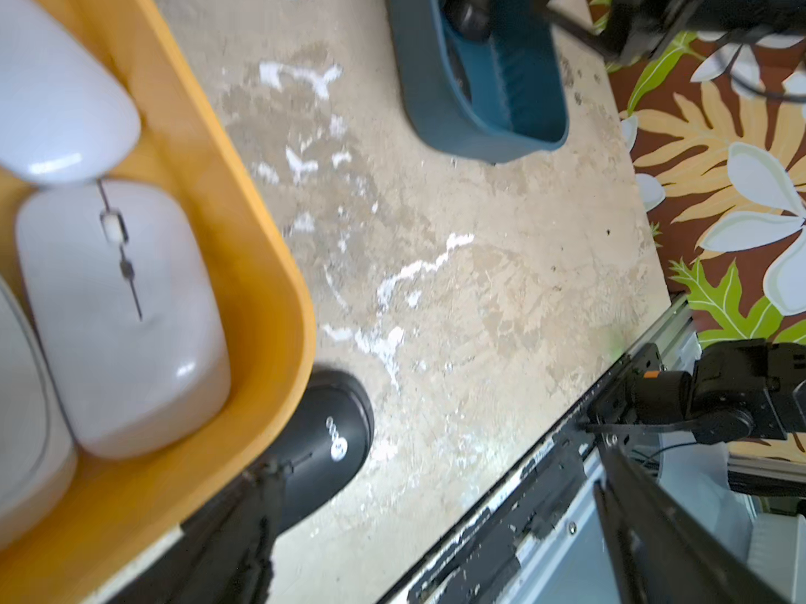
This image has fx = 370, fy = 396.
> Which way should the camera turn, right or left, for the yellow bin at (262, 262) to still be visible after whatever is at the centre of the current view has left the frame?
Left.
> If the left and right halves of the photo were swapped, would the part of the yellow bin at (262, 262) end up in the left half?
No.
